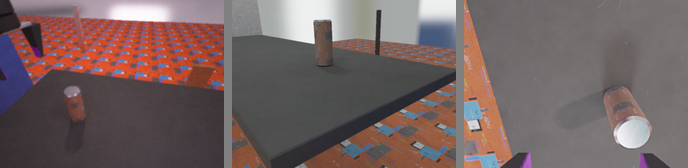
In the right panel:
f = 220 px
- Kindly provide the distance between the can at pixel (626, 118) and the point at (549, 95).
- about 17.9 centimetres
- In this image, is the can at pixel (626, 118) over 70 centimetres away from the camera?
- no
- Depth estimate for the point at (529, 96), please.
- about 43.0 centimetres
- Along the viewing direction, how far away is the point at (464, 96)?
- about 111.8 centimetres
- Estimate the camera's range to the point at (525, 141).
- about 46.2 centimetres
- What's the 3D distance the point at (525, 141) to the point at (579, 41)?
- about 23.5 centimetres
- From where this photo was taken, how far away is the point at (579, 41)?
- about 39.7 centimetres
